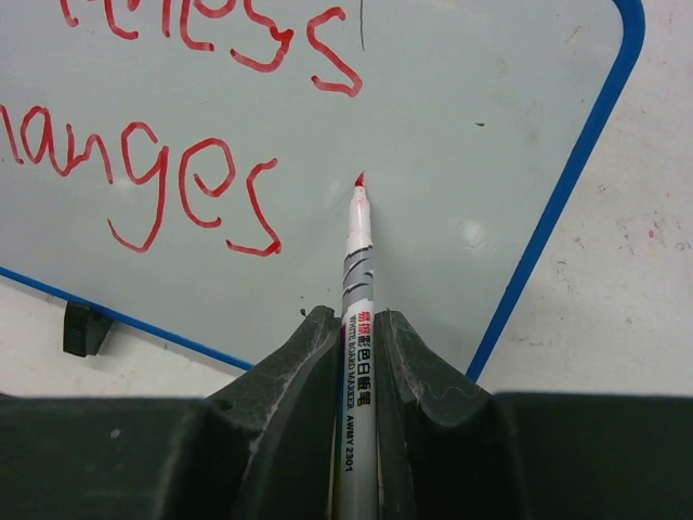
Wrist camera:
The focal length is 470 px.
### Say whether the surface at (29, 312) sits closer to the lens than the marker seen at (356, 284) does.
no

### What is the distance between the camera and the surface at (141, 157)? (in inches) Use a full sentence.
From the lens, the surface at (141, 157) is about 8.4 in away.

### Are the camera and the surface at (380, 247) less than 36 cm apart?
yes

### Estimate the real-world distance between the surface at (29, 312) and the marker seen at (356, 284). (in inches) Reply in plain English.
Straight-line distance, the surface at (29, 312) to the marker seen at (356, 284): 9.6 in.

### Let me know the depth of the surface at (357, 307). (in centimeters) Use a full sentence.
The surface at (357, 307) lies at roughly 13.8 cm from the camera.

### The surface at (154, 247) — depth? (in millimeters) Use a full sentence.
Along the camera's viewing axis, the surface at (154, 247) is 235 mm out.

